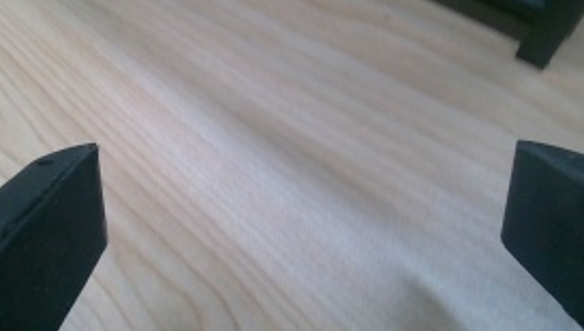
What is the distance between the surface at (546,225) and the surface at (503,133), measured point to point (cm)? Just the number. 6.4
Between the surface at (259,174) and the surface at (478,265), what's the distance (cm)? Just the number. 6.2
Estimate how far from the lens the surface at (546,225) is. (Unit: cm) Just the number. 8.7
Roughly how far is the surface at (270,300) from the surface at (268,182) in the actual scene (cm)? Just the number. 3.3
